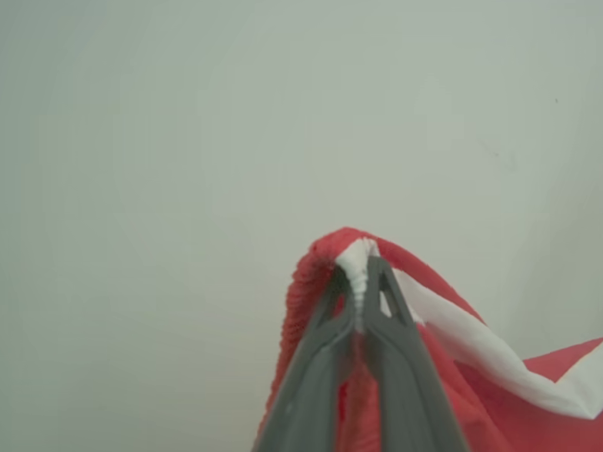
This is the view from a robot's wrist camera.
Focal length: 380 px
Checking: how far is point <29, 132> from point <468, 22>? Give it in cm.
36 centimetres.
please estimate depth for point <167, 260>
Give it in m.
0.29 metres.
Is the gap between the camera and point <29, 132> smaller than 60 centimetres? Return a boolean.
True
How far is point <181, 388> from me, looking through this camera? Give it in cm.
31 centimetres.
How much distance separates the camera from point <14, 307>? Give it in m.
0.25 metres.
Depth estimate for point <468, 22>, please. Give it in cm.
34 centimetres.
